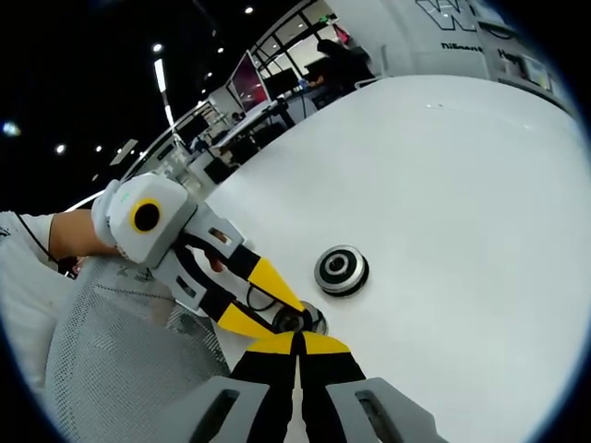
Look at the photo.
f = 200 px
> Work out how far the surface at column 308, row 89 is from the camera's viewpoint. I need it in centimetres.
Depth: 162.9 centimetres.
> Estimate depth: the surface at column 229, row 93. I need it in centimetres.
I'd say 367.4 centimetres.
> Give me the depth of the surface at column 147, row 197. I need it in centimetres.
Close to 10.4 centimetres.
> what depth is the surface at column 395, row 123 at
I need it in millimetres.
About 309 millimetres.
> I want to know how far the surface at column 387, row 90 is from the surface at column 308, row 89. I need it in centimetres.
Best guess: 150.9 centimetres.
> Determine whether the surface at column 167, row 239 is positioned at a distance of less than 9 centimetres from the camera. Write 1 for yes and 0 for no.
0
